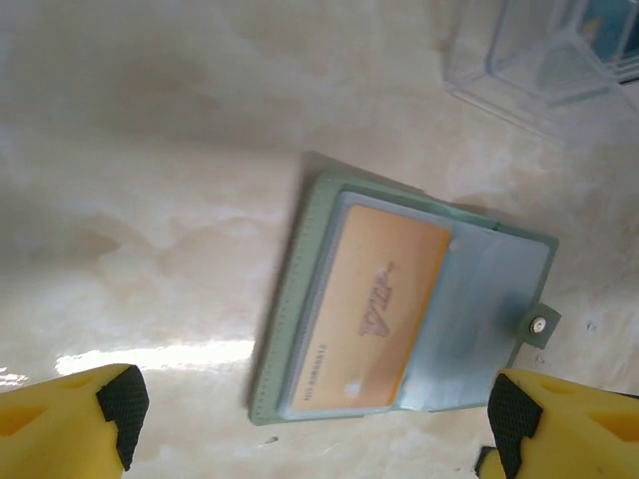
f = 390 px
Where along the depth axis is the orange credit card at [385, 305], counting from the camera? No need to be exact. 16 cm.
I'd like the distance from the camera to the sage-green card holder at [299, 299]. No need to be exact. 15 cm.
Give me the range from the camera to the spot at pixel [467, 383]. No need to be exact. 21 cm.
Would you say the spot at pixel [219, 170] or the spot at pixel [512, 134] is farther from the camera? The spot at pixel [512, 134].
Which is at a greater distance from the camera, the spot at pixel [202, 168] or the spot at pixel [384, 428]? The spot at pixel [384, 428].
Estimate how far from the lens the spot at pixel [547, 167] is. No need to be exact. 20 cm.
What depth does the camera see the spot at pixel [534, 239] at? No need to be exact. 20 cm.
The sage-green card holder at [299, 299] from the orange credit card at [385, 305], distance? No need to be exact. 4 cm.
